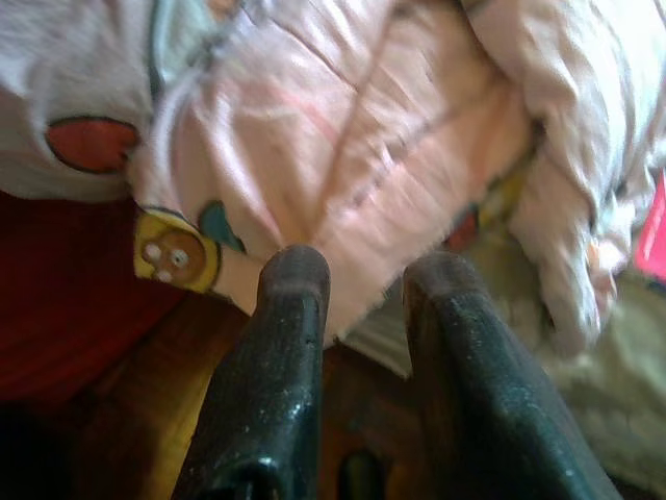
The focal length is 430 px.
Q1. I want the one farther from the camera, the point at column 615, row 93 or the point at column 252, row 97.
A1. The point at column 252, row 97.

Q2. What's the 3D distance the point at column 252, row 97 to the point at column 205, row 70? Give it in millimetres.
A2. 35 mm.

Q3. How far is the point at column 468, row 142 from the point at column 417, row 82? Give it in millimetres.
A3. 49 mm.

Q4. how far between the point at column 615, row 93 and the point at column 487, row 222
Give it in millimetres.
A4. 88 mm.

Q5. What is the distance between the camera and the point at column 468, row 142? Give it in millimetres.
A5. 230 mm.

